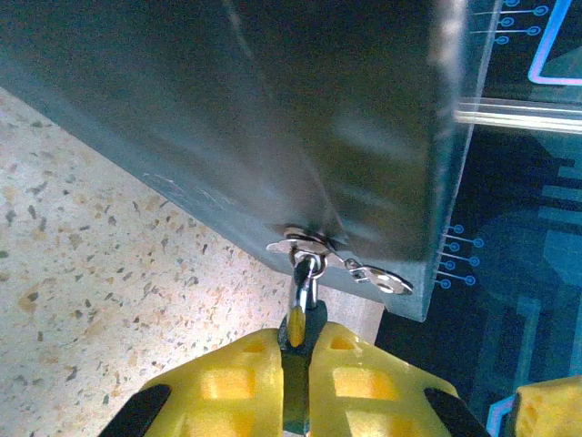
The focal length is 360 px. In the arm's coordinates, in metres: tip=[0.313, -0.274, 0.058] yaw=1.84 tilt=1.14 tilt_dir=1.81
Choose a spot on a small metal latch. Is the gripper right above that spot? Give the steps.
Small metal latch: at (300, 243)
Going straight down, the gripper lands at: (161, 297)
Gap right in the image ~ 0.015 m
Gap up in the image ~ 0.023 m
Image right, in the arm's axes = (cos(yaw), sin(yaw)) = (cos(1.84), sin(1.84)) = (-0.266, 0.964)
Image up, in the arm's axes = (-sin(yaw), cos(yaw)) = (-0.964, -0.266)
Move = gap right * image right + gap up * image up = 0.015 * (-0.266, 0.964) + 0.023 * (-0.964, -0.266) = (-0.026, 0.008) m
Goal = tip + move = (0.313, -0.274) + (-0.026, 0.008) = (0.287, -0.266) m
Length of the move = sqrt((-0.026)**2 + 0.008**2) = 0.027 m
Lined up (within 0.02 m)? 0.027 >= 0.02, so no
